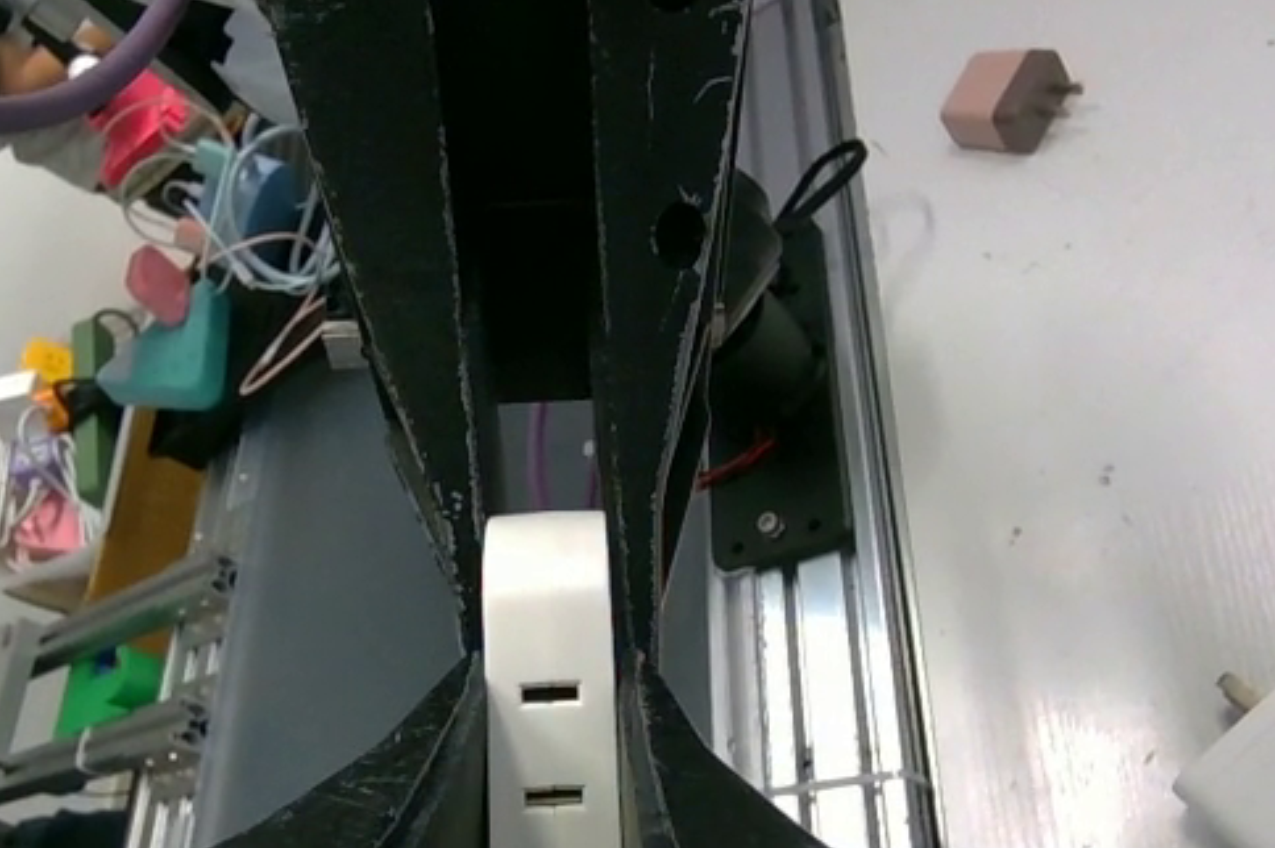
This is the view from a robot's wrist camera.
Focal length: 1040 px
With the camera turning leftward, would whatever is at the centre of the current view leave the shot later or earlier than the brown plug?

Later

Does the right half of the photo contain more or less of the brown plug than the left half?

More

